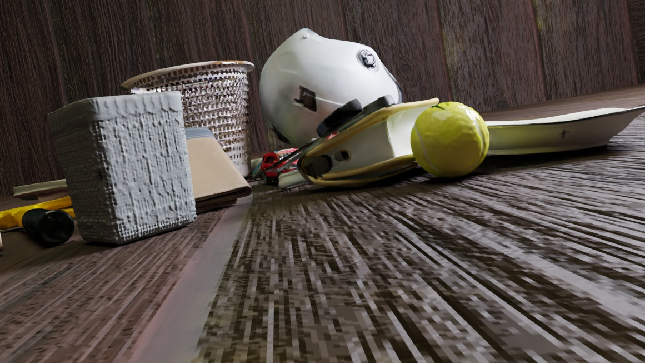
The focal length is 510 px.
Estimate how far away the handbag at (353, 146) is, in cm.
55.9
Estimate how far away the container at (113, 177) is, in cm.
43.6
